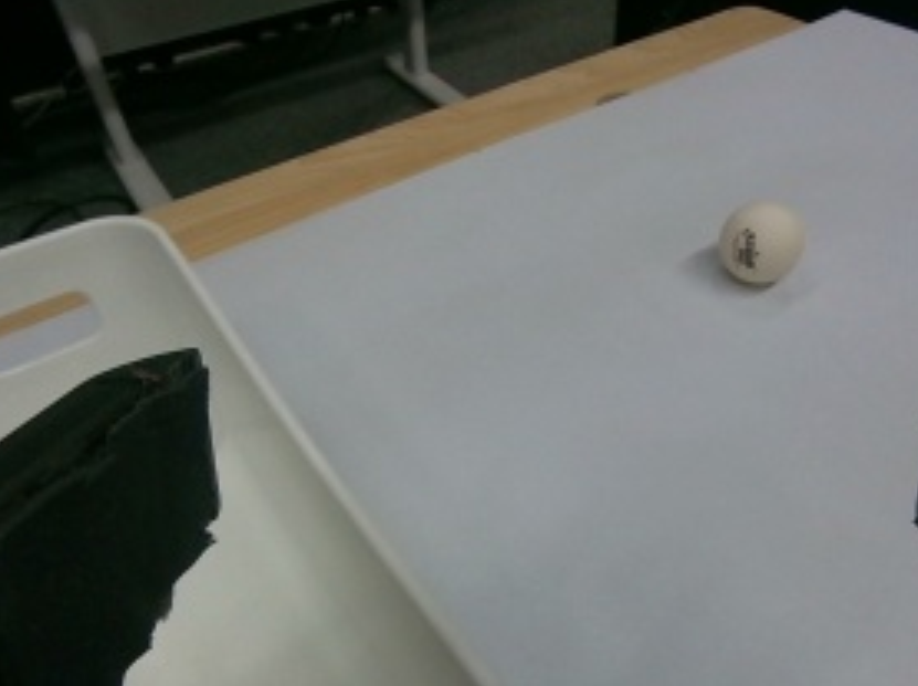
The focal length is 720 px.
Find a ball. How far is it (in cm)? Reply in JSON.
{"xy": [760, 243], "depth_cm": 33.9}
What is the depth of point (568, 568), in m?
0.25
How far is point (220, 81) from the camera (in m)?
1.98
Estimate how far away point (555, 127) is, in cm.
47.7
